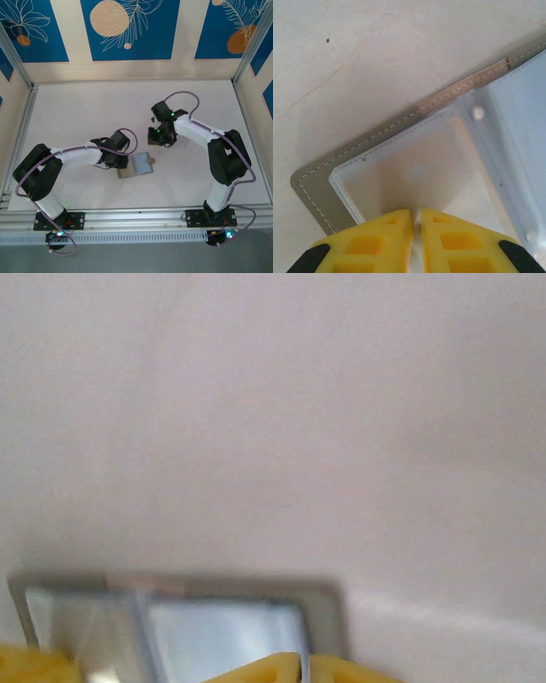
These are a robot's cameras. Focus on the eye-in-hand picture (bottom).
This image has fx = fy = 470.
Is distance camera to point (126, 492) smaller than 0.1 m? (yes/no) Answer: No.
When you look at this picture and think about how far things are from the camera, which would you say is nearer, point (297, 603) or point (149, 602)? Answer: It's point (297, 603).
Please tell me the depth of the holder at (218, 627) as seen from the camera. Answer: That's 0.175 m.
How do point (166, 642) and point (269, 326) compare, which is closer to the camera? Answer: Closer: point (269, 326)
